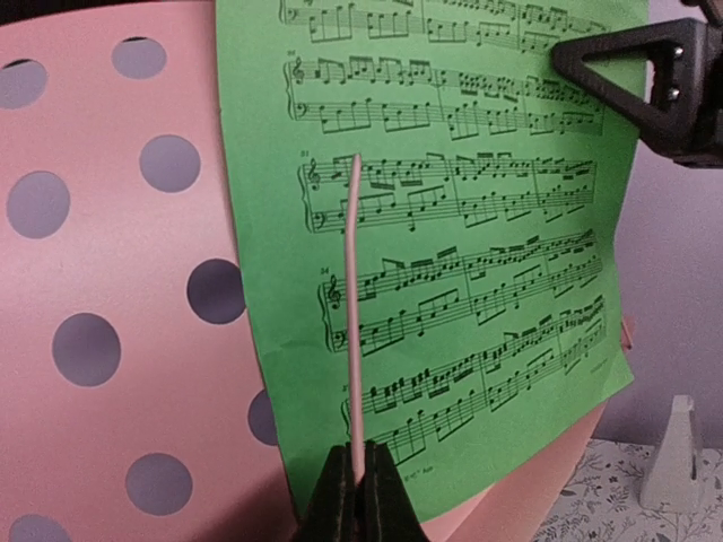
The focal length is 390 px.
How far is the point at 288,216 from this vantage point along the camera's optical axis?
0.122 meters

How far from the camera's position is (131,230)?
99 mm

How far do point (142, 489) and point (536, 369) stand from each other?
0.548 feet

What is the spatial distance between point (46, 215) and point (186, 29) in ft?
0.273

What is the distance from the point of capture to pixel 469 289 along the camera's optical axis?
0.149 meters

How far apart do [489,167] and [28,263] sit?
17.2cm

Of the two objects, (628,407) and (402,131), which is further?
(628,407)

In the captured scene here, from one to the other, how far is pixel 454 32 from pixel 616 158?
0.114 meters

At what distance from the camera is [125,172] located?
0.100 m

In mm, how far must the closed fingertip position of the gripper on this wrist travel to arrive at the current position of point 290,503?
40

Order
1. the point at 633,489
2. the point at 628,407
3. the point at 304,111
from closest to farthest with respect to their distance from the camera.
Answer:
the point at 304,111, the point at 633,489, the point at 628,407

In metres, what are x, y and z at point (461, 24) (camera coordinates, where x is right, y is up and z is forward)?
(0.046, 0.108, 0.145)

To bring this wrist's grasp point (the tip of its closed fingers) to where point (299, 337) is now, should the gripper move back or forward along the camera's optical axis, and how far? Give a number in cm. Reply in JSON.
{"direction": "forward", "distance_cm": 2.6}

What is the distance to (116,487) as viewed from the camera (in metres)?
0.081

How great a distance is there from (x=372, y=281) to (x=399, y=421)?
52mm

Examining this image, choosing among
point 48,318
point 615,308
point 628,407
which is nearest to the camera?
point 48,318

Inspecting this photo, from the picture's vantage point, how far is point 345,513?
6.4 cm

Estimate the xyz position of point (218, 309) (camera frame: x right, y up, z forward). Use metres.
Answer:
(-0.042, -0.013, 0.110)

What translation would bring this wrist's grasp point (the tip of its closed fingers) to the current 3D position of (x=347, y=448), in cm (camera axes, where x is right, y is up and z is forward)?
(-0.3, 0.7, -0.7)

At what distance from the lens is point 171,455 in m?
0.093

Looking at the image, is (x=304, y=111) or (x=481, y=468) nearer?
(x=304, y=111)

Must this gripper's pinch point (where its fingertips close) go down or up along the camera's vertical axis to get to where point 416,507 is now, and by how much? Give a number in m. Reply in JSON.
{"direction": "down", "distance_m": 0.046}

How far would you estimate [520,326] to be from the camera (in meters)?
0.162

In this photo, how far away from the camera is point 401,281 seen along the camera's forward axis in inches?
5.40

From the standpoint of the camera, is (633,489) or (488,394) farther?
(633,489)

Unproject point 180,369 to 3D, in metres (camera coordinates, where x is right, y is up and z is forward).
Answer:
(-0.051, -0.030, 0.100)

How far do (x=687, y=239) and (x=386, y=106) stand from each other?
59.7 centimetres
